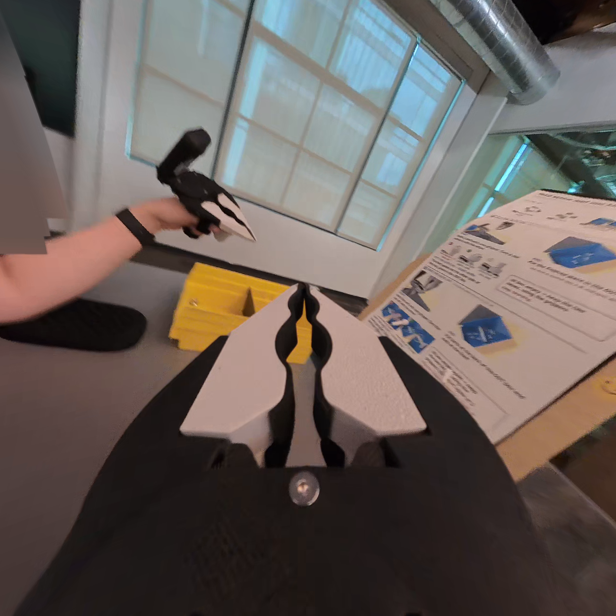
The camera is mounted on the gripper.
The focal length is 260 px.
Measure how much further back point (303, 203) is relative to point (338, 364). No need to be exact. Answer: Point (303, 203) is 10ft farther back.
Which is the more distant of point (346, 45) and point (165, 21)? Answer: Point (346, 45) is deeper.
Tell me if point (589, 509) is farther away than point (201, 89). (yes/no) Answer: no
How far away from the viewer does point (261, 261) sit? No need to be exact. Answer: 10ft.
